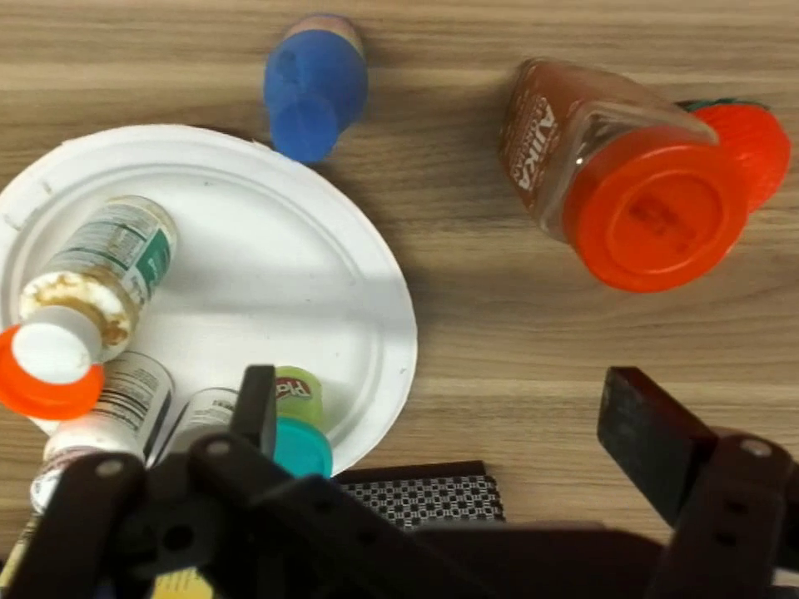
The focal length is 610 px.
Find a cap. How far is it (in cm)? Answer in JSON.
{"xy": [657, 200], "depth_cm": 15.8}
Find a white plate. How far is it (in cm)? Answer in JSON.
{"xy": [284, 289], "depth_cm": 30.3}
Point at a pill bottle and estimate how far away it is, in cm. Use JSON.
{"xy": [121, 423], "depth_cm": 28.4}
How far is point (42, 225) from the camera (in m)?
0.27
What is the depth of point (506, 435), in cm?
34.9
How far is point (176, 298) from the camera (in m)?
0.31
